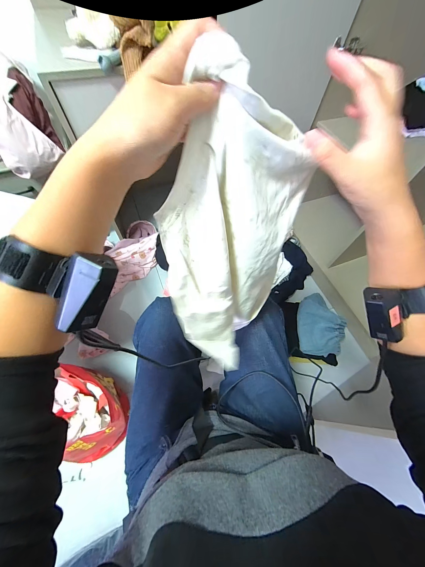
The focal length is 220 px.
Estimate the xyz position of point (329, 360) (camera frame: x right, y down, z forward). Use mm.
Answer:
(521, 343, 967)

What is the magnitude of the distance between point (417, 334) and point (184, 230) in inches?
12.07

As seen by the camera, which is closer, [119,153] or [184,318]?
[119,153]

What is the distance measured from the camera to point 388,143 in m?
0.20

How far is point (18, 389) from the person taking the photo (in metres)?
0.18

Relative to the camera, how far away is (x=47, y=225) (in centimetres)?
17.1

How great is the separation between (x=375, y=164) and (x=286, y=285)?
954 millimetres

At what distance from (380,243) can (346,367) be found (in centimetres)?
91.4

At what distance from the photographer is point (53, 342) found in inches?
8.20

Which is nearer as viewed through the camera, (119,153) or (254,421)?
(119,153)

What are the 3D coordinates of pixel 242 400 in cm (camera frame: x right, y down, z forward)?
(7.2, 28.2, 51.9)

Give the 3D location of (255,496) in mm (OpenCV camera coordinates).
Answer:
(43, 210, 214)

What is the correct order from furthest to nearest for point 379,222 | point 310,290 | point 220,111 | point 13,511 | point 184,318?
point 310,290 > point 184,318 > point 379,222 > point 220,111 > point 13,511

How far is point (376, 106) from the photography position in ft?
0.62

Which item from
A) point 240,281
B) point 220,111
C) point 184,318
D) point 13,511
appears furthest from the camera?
point 240,281

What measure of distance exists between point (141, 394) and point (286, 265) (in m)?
0.94

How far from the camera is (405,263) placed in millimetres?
237

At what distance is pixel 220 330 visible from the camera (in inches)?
14.28

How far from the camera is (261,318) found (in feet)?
1.76

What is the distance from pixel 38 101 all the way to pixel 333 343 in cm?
147.1

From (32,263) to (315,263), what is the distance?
3.966 ft

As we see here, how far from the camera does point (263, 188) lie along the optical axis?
0.26 metres

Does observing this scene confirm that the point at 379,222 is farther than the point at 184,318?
No
